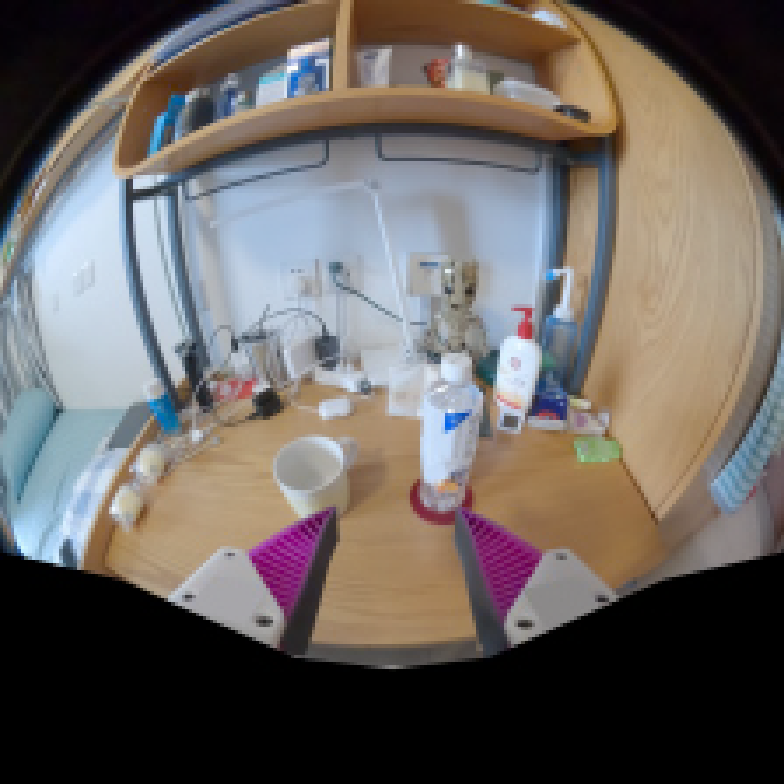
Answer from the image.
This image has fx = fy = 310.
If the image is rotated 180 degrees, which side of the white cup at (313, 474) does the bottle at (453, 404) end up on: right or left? Left
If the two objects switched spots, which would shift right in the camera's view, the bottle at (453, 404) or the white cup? The white cup
